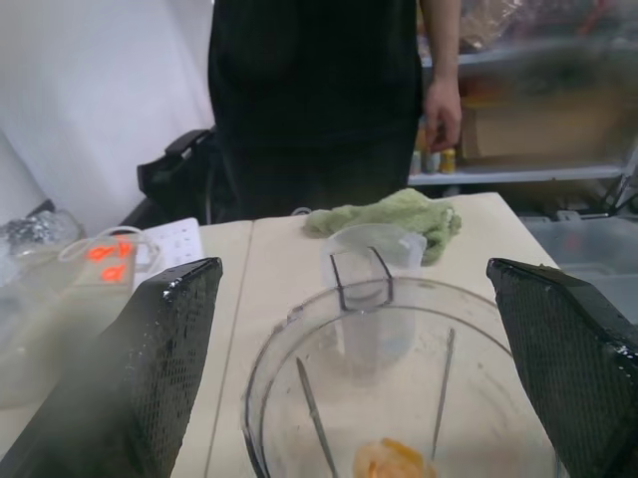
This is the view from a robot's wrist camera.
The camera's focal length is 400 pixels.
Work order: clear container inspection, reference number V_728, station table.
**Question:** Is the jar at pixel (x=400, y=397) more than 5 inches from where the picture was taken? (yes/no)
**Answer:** Yes

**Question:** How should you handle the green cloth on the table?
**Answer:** Pinch a raised fold and lift

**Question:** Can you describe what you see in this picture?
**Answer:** Your two dark gripper fingers reach over a pale table with a large round clear container, a smaller clear container and a green cloth, while a person in dark clothing stands behind it near some shelves.

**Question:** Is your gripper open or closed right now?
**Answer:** Open

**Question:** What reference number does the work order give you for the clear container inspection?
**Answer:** V_728

